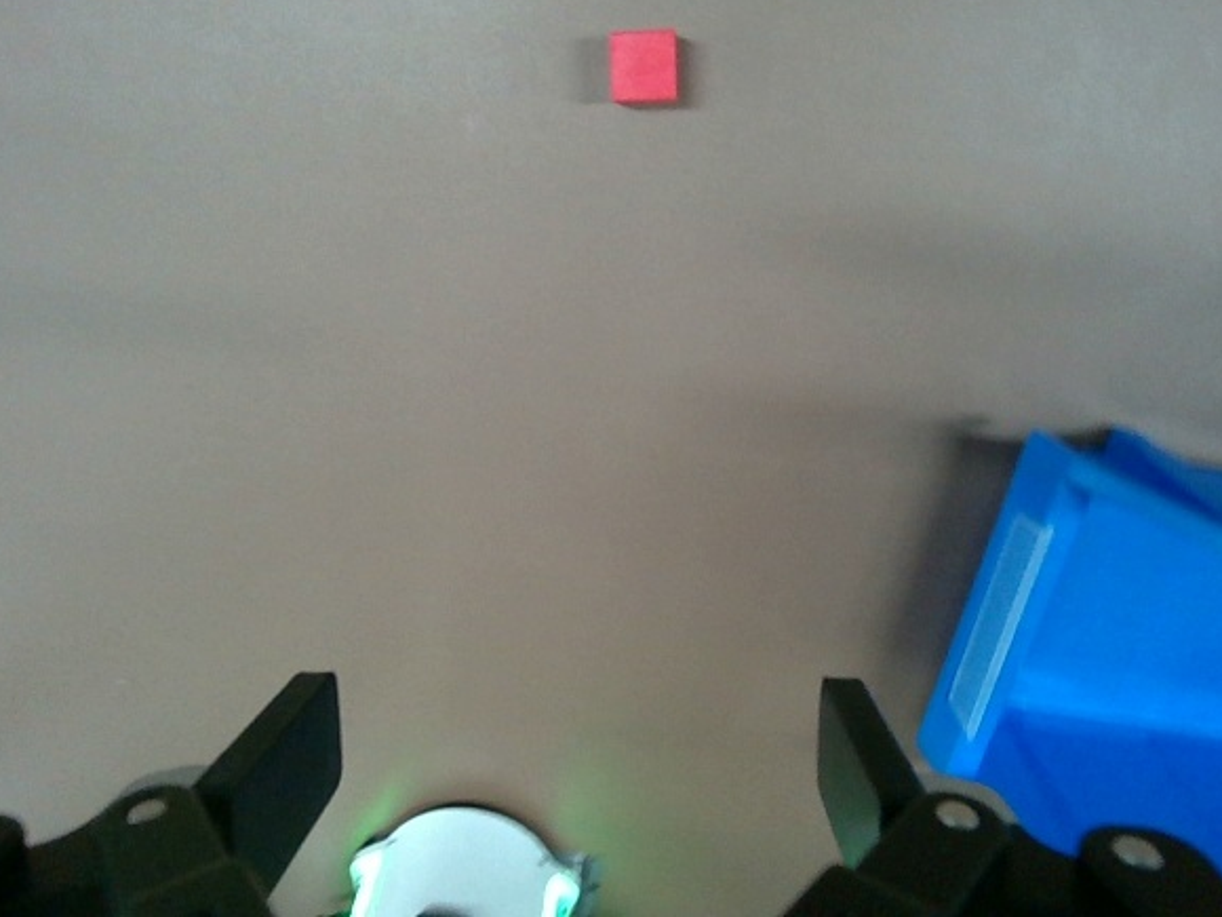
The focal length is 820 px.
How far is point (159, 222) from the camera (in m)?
0.50
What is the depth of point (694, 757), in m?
0.61
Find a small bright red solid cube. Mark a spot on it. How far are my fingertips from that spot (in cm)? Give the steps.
Where the fingertips would meet: pixel (580, 728), depth ≈ 16.4 cm
Small bright red solid cube: pixel (641, 57), depth ≈ 42.8 cm
Ahead = object depth - fingertip depth = 42.8 - 16.4 = 26.4 cm
Right of the fingertips ≈ 1.5 cm
Down from the fingertips ≈ -25.3 cm
Straight-line distance = √(ahead² + right² + down²) = √(26.4² + 1.5² + (-25.3)²) = 36.6 cm
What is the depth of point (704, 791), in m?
0.62
